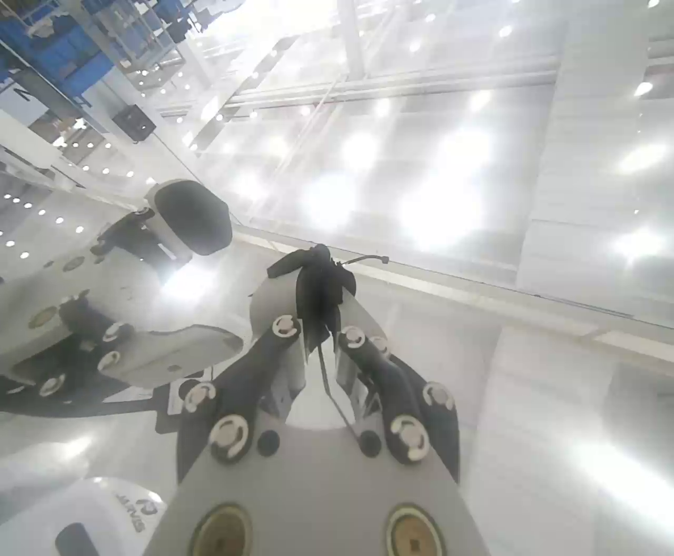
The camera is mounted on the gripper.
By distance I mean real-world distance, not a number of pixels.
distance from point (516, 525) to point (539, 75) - 4.88 metres
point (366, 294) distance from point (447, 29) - 5.20 metres
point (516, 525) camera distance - 1.58 metres
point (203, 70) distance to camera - 5.07 metres
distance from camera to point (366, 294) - 3.13 metres
